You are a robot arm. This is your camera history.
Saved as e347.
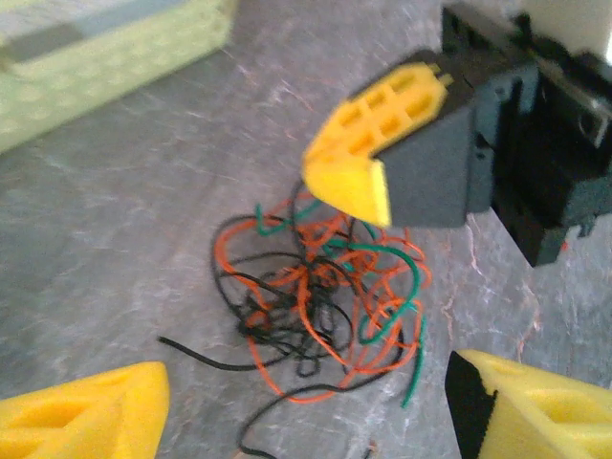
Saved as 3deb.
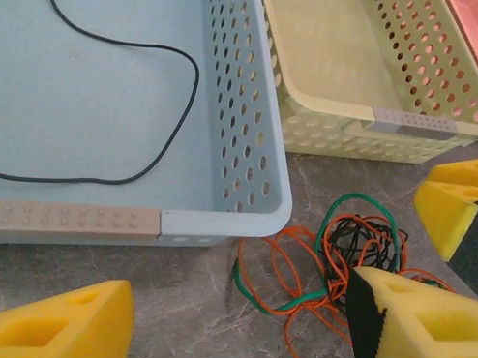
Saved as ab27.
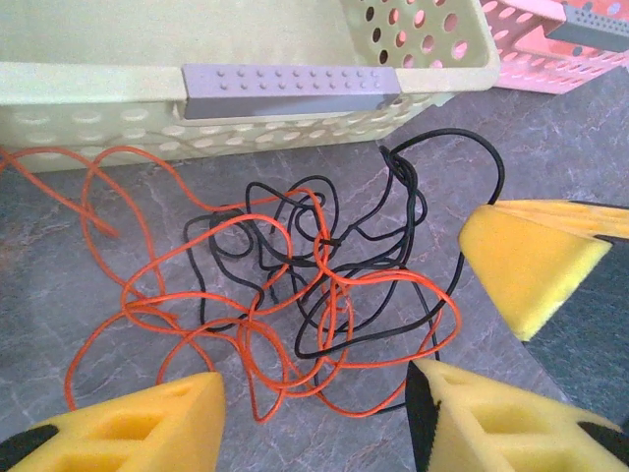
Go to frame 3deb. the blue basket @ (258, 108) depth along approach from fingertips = 5.5 inches
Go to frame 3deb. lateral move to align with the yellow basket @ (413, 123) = right: 4.6 inches
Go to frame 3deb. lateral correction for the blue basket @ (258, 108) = right: 0.4 inches
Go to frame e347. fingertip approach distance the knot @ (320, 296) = 4.5 inches
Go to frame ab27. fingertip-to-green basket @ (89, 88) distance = 3.7 inches
